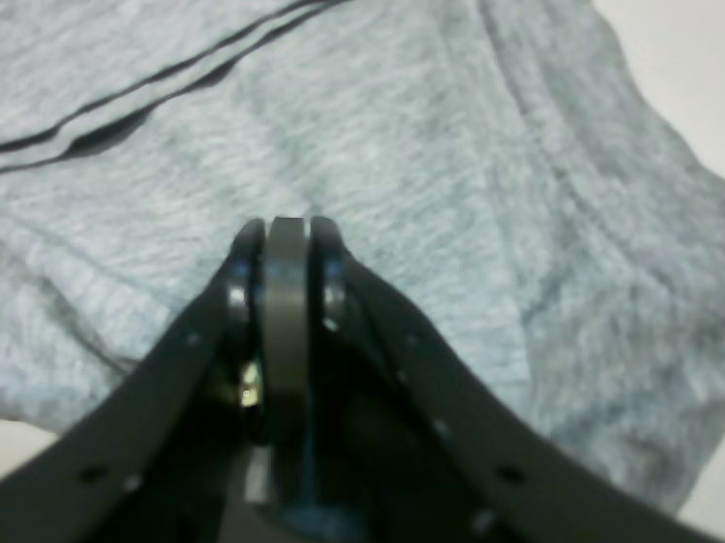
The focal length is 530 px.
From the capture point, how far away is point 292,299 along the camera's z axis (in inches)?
3.55

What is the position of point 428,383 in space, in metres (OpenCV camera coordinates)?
(0.009, 0.015, 0.073)

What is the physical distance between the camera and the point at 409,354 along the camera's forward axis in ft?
0.258

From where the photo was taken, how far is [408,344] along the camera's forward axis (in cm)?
8.1

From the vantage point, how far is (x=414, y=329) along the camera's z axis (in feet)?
0.279

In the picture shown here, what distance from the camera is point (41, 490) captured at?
0.170 feet

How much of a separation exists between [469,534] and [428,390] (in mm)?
20

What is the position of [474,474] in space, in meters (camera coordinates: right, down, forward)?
(0.012, 0.022, 0.057)

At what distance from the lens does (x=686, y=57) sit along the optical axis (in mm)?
113

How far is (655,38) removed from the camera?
0.113 metres

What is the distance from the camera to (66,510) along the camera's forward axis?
4.9 cm

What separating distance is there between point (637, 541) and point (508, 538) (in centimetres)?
1.2

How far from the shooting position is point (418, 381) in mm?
73

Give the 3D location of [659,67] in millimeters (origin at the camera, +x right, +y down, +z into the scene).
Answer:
(61, -42, 113)
